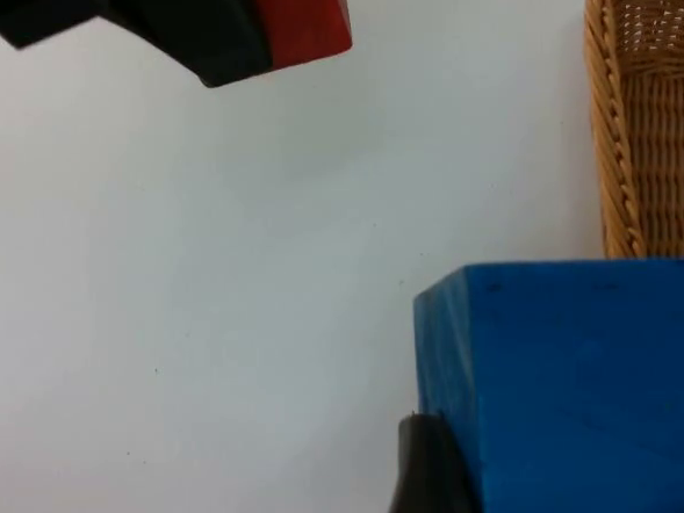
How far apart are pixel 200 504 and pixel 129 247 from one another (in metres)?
0.139

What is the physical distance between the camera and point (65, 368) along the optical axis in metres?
0.347

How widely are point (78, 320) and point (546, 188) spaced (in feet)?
0.880

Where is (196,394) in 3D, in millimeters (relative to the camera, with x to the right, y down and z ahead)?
(-72, 68, 347)

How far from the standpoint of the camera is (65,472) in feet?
1.071

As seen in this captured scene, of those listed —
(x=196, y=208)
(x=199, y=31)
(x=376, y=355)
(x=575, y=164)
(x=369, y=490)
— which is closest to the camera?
(x=199, y=31)

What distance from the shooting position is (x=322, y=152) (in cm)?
41.4

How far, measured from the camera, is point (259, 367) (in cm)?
35.5

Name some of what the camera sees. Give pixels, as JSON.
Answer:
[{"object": "blue cube", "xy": [563, 382]}]

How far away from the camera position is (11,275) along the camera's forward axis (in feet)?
1.200

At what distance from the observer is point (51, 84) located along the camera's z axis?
41.9cm

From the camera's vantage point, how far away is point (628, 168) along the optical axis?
0.347 meters

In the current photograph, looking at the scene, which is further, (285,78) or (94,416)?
(285,78)

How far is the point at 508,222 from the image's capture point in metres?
0.403

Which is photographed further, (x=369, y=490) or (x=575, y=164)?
(x=575, y=164)

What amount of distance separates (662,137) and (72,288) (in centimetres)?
34.1

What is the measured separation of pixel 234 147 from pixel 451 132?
0.424 ft

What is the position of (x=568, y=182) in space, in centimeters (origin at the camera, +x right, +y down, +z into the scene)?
(13.2, -4.3, 41.8)
